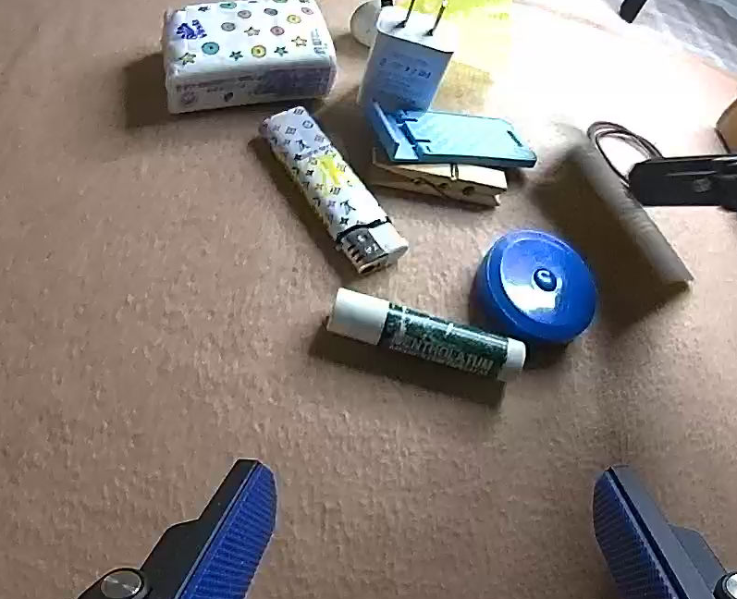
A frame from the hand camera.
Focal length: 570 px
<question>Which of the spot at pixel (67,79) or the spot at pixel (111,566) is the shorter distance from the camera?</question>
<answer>The spot at pixel (111,566).</answer>
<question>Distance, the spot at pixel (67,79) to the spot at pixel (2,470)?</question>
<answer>About 7.2 inches.</answer>
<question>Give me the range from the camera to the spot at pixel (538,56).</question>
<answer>About 12.4 inches.</answer>
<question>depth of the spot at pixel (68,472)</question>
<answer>About 6.4 inches.</answer>
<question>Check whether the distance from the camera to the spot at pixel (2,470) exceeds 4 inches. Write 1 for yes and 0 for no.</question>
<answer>1</answer>
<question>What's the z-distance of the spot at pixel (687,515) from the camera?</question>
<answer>About 7.8 inches.</answer>
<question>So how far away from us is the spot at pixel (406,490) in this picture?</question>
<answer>About 7.2 inches.</answer>
